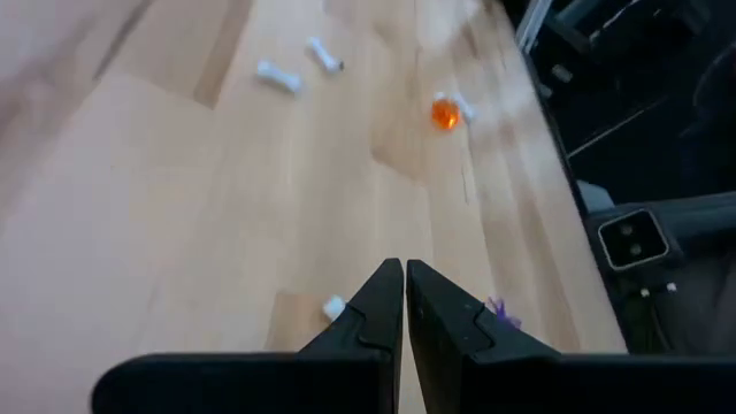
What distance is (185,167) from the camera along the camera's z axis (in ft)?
0.501

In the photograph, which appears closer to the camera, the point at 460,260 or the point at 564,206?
the point at 460,260

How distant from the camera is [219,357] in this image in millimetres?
36

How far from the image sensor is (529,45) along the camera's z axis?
0.507 metres

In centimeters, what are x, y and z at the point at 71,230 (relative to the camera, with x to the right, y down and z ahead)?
(-9.8, 0.7, 12.0)

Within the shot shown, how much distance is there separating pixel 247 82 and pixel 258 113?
2.0cm

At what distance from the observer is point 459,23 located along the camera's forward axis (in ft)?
1.357

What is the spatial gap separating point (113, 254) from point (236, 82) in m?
0.106

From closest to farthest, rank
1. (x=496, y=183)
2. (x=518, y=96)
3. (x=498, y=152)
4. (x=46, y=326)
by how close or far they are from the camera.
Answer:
(x=46, y=326), (x=496, y=183), (x=498, y=152), (x=518, y=96)

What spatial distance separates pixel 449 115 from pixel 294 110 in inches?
5.11

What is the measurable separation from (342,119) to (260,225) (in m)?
0.093

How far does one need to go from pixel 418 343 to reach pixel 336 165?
0.424 ft

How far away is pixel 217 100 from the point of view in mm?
178

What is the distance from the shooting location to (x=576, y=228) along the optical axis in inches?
12.97

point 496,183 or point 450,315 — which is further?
point 496,183

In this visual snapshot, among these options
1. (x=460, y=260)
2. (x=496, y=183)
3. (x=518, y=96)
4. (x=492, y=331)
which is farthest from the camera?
(x=518, y=96)

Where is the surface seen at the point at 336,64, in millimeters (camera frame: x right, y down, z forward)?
(-22, -94, 240)

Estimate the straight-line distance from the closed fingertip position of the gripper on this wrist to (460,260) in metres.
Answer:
0.120

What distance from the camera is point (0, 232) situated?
0.110 m

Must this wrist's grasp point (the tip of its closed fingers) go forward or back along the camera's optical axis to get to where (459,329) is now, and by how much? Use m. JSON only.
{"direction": "back", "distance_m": 0.044}

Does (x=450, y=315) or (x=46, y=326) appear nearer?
(x=450, y=315)

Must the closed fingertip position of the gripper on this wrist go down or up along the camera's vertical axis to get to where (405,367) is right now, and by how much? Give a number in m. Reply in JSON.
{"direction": "down", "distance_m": 0.051}

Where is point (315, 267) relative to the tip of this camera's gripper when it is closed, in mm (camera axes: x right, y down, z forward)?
(-35, 6, 55)

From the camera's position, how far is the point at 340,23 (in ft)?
0.899

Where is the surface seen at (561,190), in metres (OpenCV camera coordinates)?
(0.181, -0.019, 0.352)

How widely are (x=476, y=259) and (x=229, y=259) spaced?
148 millimetres

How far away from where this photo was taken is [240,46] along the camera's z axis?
0.204 m
